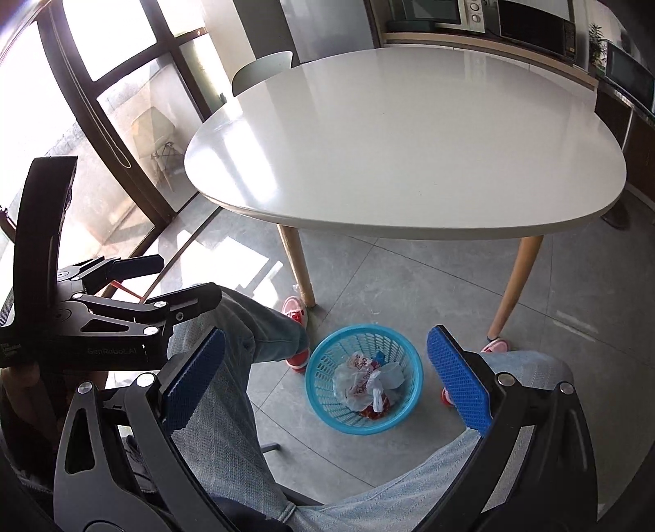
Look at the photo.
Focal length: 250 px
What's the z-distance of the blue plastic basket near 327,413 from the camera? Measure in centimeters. 50.6 cm
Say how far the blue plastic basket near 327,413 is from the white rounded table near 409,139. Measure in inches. 22.2 in
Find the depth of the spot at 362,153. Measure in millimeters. 188 mm
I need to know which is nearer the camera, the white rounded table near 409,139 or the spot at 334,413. the white rounded table near 409,139
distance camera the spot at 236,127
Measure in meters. 0.316 m
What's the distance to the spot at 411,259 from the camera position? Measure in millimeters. 960 mm
